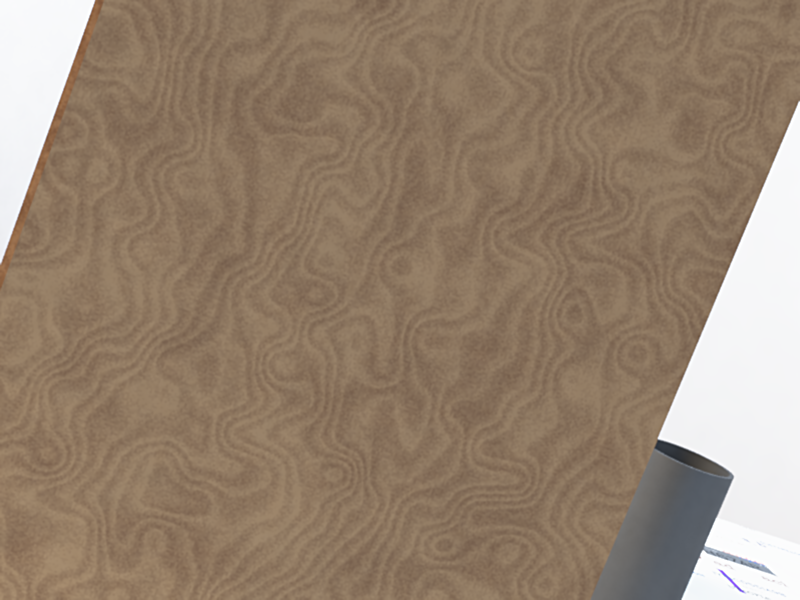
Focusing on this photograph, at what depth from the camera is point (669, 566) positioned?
1.21 meters

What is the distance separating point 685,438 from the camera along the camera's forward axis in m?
5.19

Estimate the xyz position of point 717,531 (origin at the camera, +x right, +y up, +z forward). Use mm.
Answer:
(278, -202, 1609)

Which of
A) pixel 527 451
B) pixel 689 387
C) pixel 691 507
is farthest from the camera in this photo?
pixel 689 387

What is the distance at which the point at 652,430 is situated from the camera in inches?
28.87

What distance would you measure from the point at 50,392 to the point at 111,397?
0.076 feet

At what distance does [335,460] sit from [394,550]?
1.75 inches

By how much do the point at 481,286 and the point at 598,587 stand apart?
558mm

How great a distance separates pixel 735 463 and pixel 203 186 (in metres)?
4.50

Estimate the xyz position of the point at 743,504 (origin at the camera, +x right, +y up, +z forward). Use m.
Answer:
(0.937, -0.558, 5.019)

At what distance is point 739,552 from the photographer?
156.1 cm

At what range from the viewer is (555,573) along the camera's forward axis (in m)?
0.74

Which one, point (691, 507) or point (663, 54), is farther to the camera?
point (691, 507)

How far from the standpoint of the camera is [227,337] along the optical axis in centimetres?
70.6

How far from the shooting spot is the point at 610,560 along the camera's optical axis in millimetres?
1223

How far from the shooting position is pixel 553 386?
2.378 ft

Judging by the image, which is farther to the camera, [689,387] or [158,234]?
[689,387]

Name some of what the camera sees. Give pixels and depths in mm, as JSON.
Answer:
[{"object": "mug", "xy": [665, 526], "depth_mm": 1206}]
